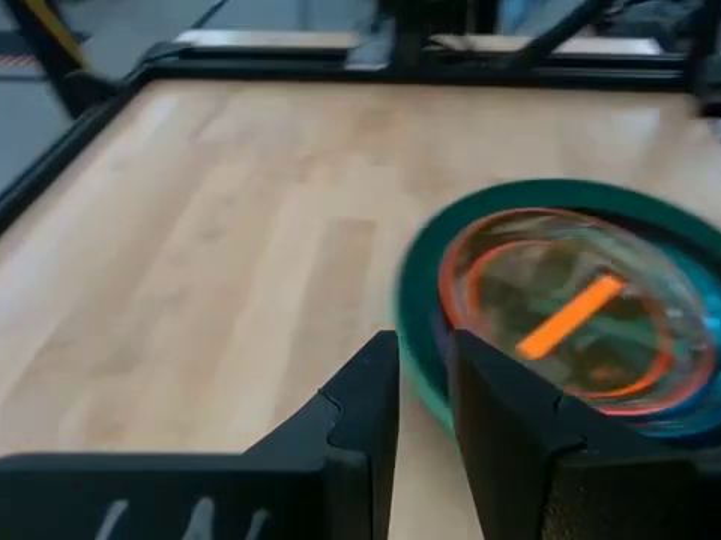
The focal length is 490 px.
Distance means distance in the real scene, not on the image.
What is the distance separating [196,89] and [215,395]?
482 mm

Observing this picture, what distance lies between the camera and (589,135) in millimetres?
548

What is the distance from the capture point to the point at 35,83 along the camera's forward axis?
2769 mm

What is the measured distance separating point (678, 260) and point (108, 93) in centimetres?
65.2

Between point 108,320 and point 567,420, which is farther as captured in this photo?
point 108,320

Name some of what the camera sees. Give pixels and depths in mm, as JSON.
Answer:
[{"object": "translucent orange plate", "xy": [568, 306], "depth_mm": 290}]

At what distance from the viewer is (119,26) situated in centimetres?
331.1

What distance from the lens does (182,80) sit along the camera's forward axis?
2.235 ft

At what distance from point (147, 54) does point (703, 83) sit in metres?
0.727

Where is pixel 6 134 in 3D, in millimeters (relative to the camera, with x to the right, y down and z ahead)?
(-1704, -656, 2384)

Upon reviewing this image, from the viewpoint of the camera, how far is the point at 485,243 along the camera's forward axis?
33.5cm

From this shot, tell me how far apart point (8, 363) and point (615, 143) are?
60.8cm

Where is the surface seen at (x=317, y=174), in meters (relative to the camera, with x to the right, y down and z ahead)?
(-0.044, -0.100, 0.513)

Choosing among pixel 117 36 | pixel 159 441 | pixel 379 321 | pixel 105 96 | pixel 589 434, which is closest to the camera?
pixel 589 434

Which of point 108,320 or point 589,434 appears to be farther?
point 108,320

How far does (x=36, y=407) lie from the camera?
1.087ft

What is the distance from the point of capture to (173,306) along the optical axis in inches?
15.42

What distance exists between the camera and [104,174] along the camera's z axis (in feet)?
1.721
